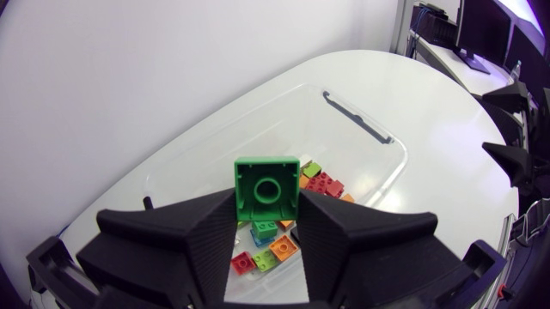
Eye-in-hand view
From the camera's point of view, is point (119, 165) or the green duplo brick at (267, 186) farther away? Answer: point (119, 165)
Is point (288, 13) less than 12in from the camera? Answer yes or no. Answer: no
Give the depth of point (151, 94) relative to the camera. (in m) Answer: 0.395m
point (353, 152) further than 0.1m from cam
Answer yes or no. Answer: yes
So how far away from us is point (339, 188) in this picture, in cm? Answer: 31.2cm
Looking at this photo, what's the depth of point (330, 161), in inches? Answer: 13.3in
